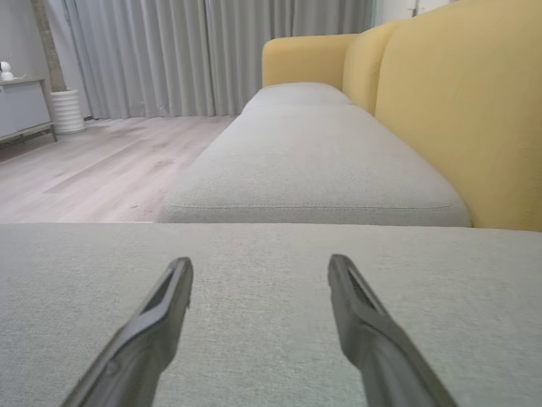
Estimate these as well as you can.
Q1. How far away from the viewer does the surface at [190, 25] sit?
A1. Close to 346.1 centimeters.

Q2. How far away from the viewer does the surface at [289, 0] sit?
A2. Close to 333.8 centimeters.

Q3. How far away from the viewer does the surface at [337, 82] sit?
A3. Close to 264.6 centimeters.

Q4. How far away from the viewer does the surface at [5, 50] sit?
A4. Close to 271.5 centimeters.

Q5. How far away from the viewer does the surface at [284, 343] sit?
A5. Close to 21.7 centimeters.

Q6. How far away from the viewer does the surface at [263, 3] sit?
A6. Close to 335.9 centimeters.

